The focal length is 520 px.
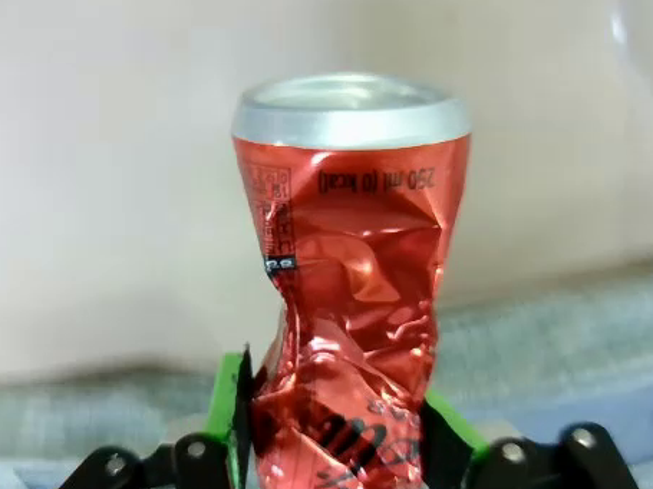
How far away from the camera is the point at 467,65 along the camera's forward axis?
0.213 meters

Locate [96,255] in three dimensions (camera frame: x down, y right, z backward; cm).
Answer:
(0.6, -12.3, -26.7)

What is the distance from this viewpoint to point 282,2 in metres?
0.203

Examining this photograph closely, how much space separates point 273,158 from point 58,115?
0.602ft

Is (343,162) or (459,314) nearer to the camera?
(343,162)

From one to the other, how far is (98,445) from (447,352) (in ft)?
0.647

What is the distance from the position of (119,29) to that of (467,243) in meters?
0.191

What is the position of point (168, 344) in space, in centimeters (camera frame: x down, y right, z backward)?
(5.8, -9.1, -29.4)

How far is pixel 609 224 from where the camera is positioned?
24.5 centimetres

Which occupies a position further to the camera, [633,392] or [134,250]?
[633,392]

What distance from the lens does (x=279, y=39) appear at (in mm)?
211

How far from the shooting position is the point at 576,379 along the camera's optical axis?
0.215 metres

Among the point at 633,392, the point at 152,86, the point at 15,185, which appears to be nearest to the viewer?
the point at 152,86

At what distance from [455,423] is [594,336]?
0.504 feet

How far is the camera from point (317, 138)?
94 mm

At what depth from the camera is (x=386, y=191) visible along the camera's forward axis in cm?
9.9

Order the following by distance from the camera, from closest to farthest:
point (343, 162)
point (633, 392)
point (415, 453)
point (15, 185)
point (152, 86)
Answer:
point (343, 162)
point (415, 453)
point (152, 86)
point (15, 185)
point (633, 392)

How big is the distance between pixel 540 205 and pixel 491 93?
6.1cm

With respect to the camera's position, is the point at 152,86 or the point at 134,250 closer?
the point at 152,86

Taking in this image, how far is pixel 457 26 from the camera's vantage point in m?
0.205

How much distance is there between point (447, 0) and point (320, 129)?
0.143 m

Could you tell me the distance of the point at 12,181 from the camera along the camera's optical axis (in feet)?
0.812

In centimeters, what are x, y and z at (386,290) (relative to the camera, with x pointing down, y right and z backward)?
(0.9, 1.2, -10.7)
